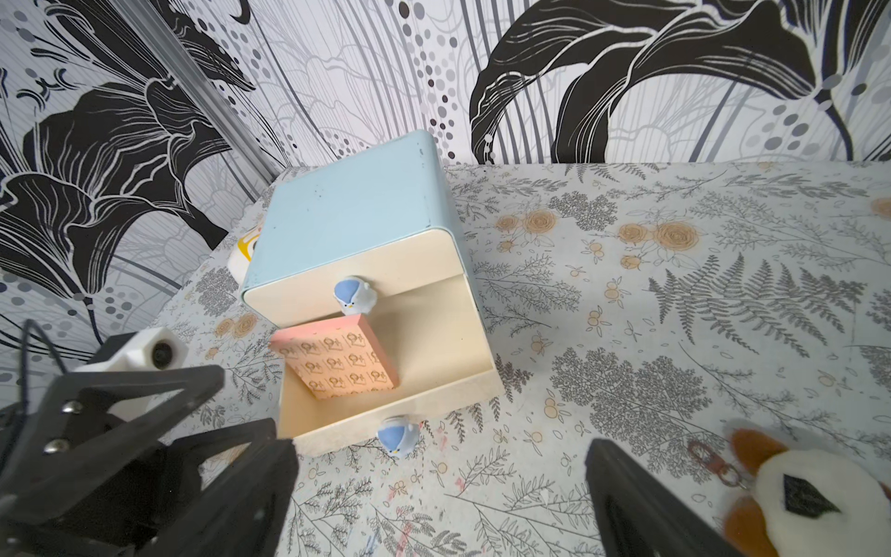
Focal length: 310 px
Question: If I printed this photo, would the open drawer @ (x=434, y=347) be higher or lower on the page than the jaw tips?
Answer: In the photo, the open drawer @ (x=434, y=347) appears higher than the jaw tips.

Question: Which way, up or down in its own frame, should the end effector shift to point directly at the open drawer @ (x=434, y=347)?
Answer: Move down.

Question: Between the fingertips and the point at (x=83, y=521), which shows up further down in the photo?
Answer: The point at (x=83, y=521) is further down in the photo.

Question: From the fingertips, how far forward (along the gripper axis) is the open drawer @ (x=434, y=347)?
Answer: About 6.4 in, forward only.

